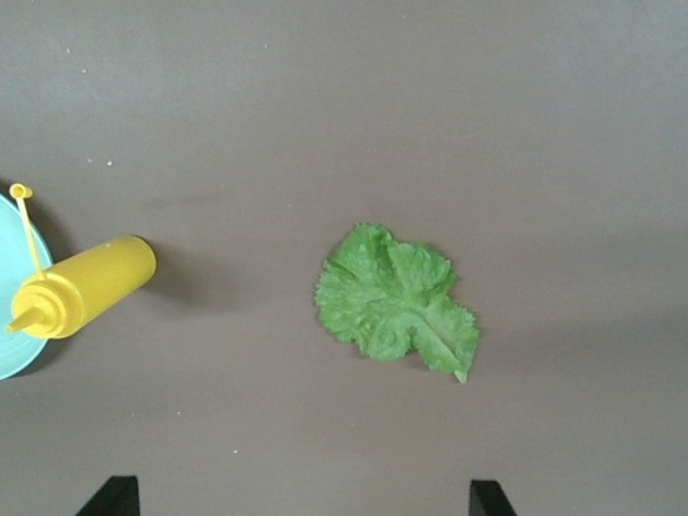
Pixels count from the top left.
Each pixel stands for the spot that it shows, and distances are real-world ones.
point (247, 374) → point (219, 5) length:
321 millimetres.
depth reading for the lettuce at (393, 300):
496 millimetres.
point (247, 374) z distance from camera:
531 millimetres.
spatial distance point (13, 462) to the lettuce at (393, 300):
425 millimetres.
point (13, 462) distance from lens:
567 millimetres.
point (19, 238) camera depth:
504 millimetres.
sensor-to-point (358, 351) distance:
520 millimetres.
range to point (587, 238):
486 millimetres.
